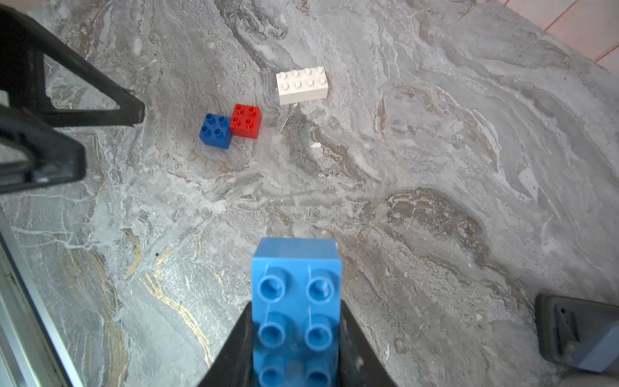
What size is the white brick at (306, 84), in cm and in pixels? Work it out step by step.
Actual size ≈ 6.3 cm
Edges: (277, 89), (326, 81)
Apparent size = √((326 − 277)² + (89 − 81)²) = 50 px
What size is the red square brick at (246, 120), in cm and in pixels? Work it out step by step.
Actual size ≈ 3.5 cm
Edges: (231, 118), (260, 123)
Apparent size = √((260 − 231)² + (123 − 118)²) = 29 px
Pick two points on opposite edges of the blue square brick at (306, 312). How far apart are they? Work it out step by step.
Actual size ≈ 3.2 cm
Edges: (252, 312), (340, 312)
Apparent size = 340 − 252 = 88 px
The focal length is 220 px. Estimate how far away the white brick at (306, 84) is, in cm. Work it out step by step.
Distance from the camera = focal length × actual size / apparent size = 220 × 6.3 / 50 = 27.7 cm
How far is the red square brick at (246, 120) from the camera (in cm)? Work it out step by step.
Distance from the camera = focal length × actual size / apparent size = 220 × 3.5 / 29 = 26.6 cm
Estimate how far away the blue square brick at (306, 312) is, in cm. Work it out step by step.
Distance from the camera = focal length × actual size / apparent size = 220 × 3.2 / 88 = 8.0 cm
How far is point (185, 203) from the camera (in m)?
0.26
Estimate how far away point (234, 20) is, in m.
0.34
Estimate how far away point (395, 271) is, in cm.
23.3
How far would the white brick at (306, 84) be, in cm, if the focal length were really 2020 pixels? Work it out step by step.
Distance from the camera = focal length × actual size / apparent size = 2020 × 6.3 / 50 = 254.5 cm
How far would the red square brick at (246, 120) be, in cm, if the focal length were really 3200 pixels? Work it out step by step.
Distance from the camera = focal length × actual size / apparent size = 3200 × 3.5 / 29 = 386.2 cm
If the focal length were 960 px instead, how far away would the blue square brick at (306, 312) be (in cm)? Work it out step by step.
Distance from the camera = focal length × actual size / apparent size = 960 × 3.2 / 88 = 34.9 cm
